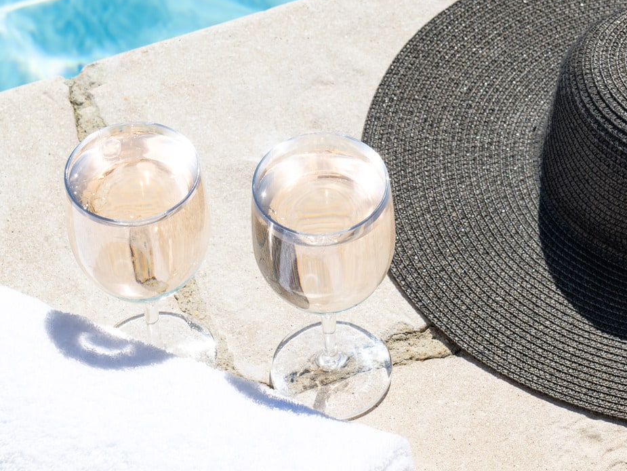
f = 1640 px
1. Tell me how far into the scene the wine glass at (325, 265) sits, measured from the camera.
83.8cm
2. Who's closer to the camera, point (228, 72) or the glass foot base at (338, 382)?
The glass foot base at (338, 382)
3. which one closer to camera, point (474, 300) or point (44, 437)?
Point (44, 437)
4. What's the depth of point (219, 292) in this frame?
108.7cm
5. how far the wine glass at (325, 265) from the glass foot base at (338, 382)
20.2cm
